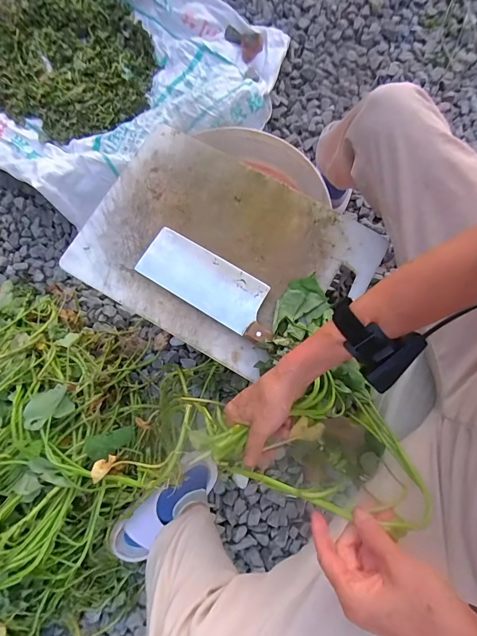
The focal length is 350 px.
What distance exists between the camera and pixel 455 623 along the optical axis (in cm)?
22.5

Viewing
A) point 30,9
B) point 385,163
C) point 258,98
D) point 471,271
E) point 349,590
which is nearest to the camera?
point 349,590

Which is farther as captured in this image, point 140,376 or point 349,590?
point 140,376

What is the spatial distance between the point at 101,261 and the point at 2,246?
1.819 feet

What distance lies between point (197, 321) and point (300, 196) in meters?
0.241

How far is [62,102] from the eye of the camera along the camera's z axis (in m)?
0.901

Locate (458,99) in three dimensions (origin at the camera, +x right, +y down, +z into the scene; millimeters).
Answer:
(582, -580, 917)

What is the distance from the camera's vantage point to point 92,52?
941 millimetres

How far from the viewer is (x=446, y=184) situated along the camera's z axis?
0.391 metres

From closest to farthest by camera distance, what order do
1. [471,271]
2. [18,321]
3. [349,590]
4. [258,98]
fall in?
1. [349,590]
2. [471,271]
3. [18,321]
4. [258,98]

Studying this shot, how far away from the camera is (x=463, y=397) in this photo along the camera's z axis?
1.219 feet

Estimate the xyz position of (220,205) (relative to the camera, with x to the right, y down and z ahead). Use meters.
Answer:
(-0.026, -0.166, 0.510)

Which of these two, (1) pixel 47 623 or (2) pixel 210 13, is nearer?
(1) pixel 47 623

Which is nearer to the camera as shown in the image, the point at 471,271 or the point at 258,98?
the point at 471,271

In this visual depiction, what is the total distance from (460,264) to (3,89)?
1.166 metres

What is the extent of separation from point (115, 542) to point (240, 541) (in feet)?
0.829

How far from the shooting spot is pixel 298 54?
3.137 ft

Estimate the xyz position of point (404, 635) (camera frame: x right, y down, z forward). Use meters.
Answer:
(0.112, 0.213, 0.232)

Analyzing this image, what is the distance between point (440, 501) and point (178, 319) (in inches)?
14.56

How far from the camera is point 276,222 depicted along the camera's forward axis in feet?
1.658

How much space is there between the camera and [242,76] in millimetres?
898

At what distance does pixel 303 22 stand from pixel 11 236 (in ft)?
3.229

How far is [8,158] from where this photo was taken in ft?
2.860
